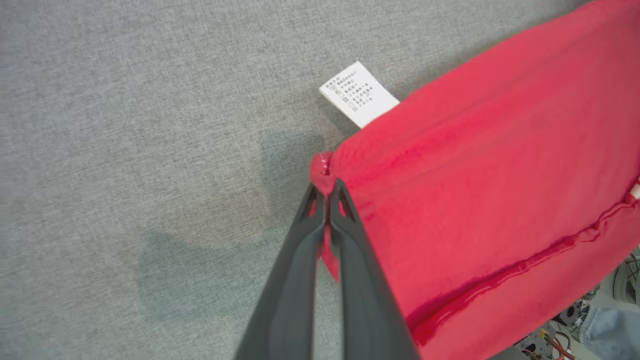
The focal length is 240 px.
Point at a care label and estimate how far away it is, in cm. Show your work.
Pixel: (359, 93)
Edge pixels: (337, 74), (379, 116)
Size in pixels = √((379 - 337)² + (116 - 74)²) = 59 px
Actual size ≈ 3.1 cm
Distance from the camera = focal length · actual size / size in pixels = 240 · 3.1 / 59 = 12.6 cm
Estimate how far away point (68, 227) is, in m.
0.126
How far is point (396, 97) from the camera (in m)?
0.159
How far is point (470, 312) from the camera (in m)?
0.175
